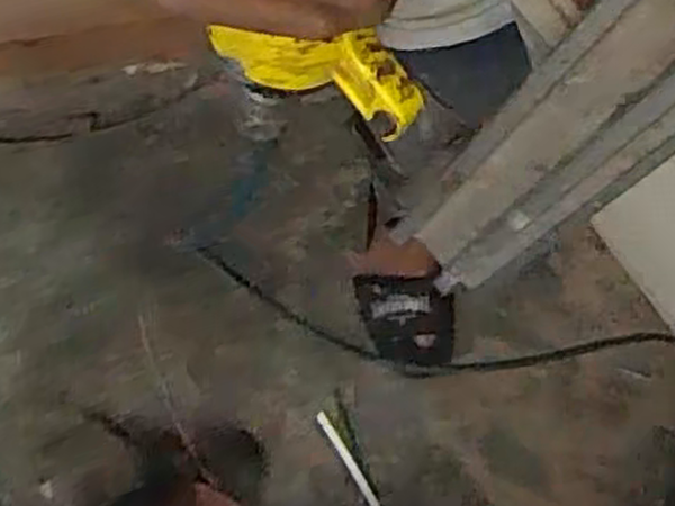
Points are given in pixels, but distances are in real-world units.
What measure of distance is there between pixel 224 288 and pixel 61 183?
27.7 centimetres

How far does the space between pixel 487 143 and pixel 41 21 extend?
153.3 centimetres

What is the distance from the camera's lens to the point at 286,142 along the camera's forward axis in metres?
1.226

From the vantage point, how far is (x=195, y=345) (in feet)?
4.072

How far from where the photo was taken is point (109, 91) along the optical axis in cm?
135.2

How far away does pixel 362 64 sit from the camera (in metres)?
0.272

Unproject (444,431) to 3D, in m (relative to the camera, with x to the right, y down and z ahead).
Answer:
(0.144, 0.221, 1.161)

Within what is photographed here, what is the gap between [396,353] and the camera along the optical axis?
119.1 cm

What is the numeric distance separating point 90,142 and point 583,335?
0.728m

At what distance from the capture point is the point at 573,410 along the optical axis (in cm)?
112.4

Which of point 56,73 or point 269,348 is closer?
point 269,348

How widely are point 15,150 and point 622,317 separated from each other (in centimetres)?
86.2

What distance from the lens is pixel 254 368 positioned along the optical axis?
1213 millimetres

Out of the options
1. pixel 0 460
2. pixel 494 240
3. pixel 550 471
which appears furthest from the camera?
pixel 0 460

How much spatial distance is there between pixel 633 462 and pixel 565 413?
0.102m

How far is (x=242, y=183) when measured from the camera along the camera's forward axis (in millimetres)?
1229

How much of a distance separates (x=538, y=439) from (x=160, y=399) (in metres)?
0.472

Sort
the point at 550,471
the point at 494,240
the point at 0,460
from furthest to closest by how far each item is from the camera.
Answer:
the point at 0,460, the point at 550,471, the point at 494,240

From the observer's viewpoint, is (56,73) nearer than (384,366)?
No

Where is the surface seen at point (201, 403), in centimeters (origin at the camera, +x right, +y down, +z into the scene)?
(-15.2, 18.1, 121.8)

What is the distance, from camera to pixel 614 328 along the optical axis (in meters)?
1.095

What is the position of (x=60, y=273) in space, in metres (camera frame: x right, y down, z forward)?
(-0.342, 0.019, 1.296)
